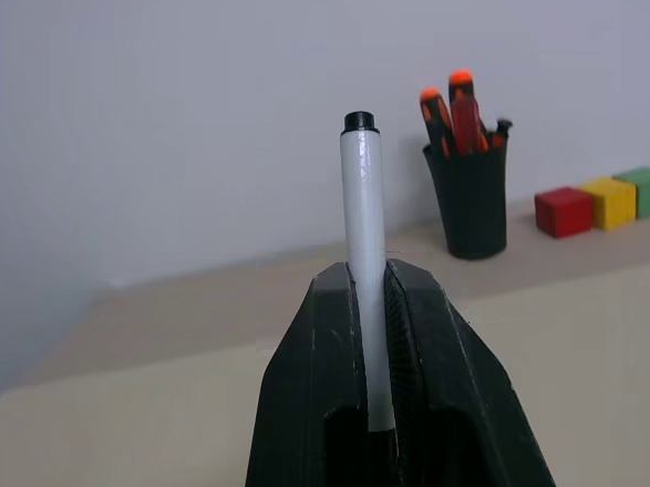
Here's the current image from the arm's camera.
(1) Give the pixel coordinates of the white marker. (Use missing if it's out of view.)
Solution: [365, 279]
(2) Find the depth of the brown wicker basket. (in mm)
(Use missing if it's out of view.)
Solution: missing
